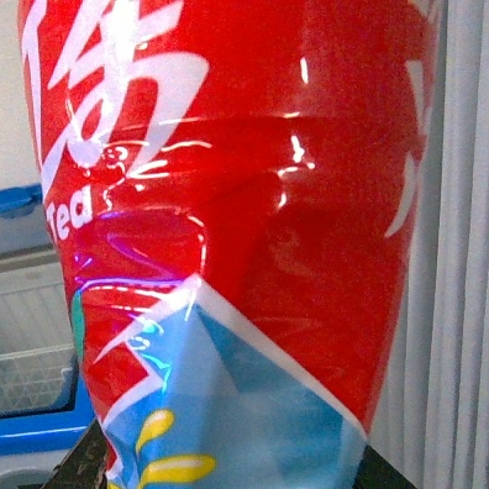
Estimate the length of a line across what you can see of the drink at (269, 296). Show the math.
True span ~ 4.7 cm
Endpoints: (66, 296), (400, 296)
Apparent span = 400 - 66 = 334 px
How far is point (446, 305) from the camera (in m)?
0.456
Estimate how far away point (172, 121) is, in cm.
6.1
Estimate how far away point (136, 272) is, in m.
0.064
